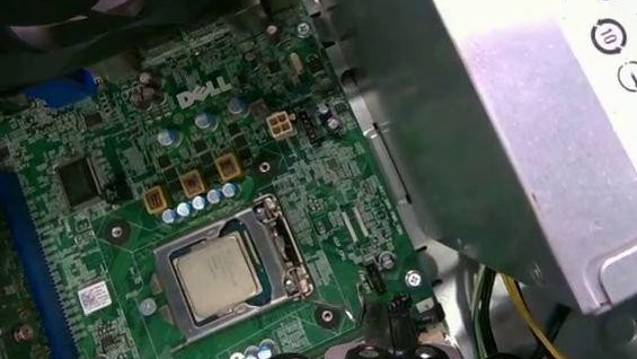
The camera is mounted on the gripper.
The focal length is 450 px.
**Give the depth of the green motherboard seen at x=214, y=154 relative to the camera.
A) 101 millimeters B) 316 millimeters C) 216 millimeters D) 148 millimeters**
C)

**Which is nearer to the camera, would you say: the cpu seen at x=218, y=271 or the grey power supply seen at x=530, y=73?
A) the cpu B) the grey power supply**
B)

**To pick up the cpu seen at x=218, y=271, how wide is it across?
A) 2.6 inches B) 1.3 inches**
B)

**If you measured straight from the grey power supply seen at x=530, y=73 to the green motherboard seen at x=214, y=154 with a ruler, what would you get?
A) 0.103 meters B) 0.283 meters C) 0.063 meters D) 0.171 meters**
D)

